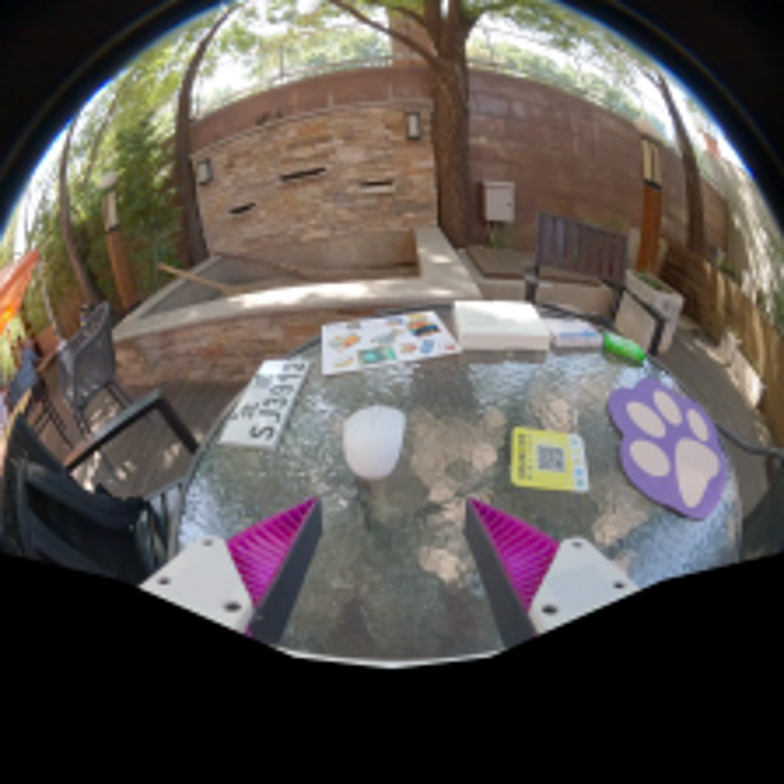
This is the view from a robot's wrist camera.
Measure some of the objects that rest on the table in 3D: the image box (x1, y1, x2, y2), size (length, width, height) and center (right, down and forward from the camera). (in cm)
1. white computer mouse: [343, 406, 406, 480]; [7.3, 6.4, 3.2]; [-1.8, 5.5, 31.1] cm

